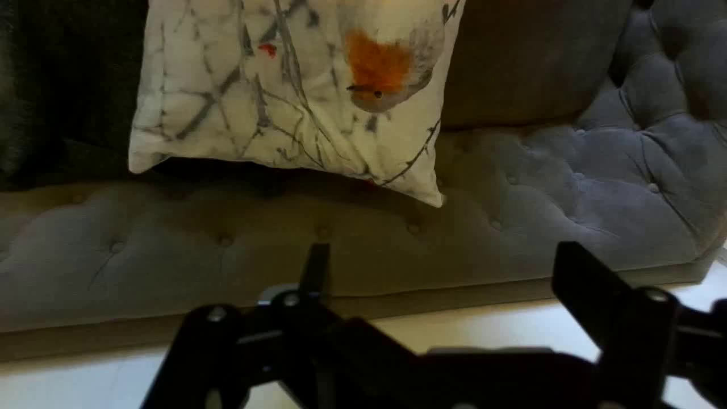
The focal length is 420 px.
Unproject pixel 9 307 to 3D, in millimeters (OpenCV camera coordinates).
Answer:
(-496, 138, 579)

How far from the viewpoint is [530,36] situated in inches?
31.59

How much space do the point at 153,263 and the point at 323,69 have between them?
1.284ft

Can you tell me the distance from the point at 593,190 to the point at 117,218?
85.9 centimetres

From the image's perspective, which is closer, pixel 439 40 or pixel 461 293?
pixel 439 40

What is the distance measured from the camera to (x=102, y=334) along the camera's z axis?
622 millimetres

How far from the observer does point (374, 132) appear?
573 mm

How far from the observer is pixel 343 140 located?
0.577 meters

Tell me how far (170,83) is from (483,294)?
58.9 centimetres

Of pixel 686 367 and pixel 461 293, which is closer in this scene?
pixel 686 367

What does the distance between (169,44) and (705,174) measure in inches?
34.90

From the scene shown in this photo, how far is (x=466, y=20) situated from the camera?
75.8 cm

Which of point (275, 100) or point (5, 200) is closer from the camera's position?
point (275, 100)

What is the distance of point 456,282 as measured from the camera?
2.373ft

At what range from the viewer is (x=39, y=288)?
0.595 meters

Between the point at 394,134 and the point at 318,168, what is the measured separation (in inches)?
5.04

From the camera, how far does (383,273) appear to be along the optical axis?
69.1cm

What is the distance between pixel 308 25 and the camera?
1.634 ft

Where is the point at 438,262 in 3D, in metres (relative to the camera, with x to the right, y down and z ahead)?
(0.123, 0.094, 0.712)

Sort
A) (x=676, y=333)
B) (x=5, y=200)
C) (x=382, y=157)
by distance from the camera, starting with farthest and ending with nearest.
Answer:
(x=5, y=200)
(x=382, y=157)
(x=676, y=333)

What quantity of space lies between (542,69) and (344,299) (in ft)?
1.998

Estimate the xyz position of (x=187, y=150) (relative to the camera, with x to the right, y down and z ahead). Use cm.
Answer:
(-24.6, -7.8, 57.2)

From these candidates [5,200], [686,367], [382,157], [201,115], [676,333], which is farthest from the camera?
[5,200]
